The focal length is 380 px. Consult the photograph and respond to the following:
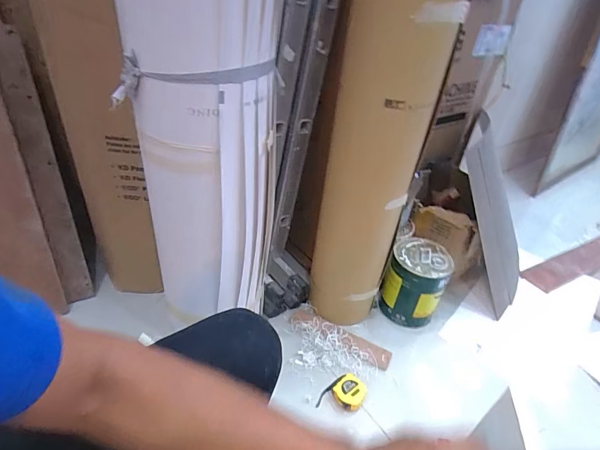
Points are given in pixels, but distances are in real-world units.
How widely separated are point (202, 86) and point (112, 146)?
37.0cm

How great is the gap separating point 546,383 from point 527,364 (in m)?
0.06

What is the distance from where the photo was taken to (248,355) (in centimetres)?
45.6

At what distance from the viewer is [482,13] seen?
1010 mm

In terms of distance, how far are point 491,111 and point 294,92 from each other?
112.5 centimetres

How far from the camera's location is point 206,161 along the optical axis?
63.7cm

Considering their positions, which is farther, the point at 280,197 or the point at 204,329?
the point at 280,197

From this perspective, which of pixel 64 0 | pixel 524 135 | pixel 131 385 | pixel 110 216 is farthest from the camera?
pixel 524 135

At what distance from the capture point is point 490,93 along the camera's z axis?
1305 millimetres

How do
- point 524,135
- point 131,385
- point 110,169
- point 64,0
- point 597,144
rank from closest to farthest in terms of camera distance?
1. point 131,385
2. point 64,0
3. point 110,169
4. point 524,135
5. point 597,144

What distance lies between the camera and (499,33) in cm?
109.0

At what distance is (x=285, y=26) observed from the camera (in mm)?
812

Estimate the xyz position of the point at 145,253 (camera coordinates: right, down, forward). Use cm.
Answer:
(-40.3, 7.5, 99.7)

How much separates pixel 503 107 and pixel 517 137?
298 mm

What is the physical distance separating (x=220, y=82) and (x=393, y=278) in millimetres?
697

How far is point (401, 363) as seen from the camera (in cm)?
98.5

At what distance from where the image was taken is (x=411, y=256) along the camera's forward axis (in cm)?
102.7

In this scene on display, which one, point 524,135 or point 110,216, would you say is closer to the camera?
point 110,216

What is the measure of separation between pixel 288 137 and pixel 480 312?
776mm

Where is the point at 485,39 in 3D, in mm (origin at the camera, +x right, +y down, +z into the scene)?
(512, -514, 1058)

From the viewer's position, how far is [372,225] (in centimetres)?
95.8

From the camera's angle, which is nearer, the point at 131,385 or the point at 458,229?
the point at 131,385

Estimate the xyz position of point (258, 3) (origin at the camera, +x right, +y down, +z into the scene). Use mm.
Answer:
(-50, -263, 455)
